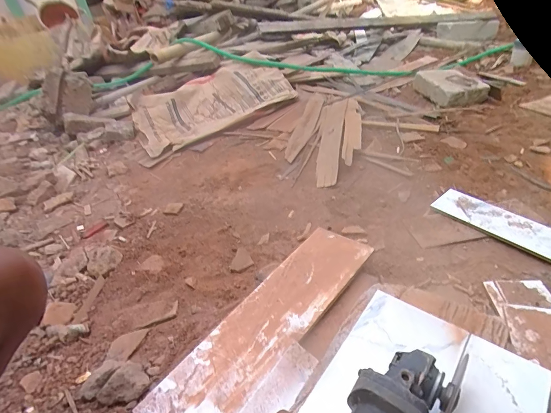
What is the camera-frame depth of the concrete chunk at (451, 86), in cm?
132.5
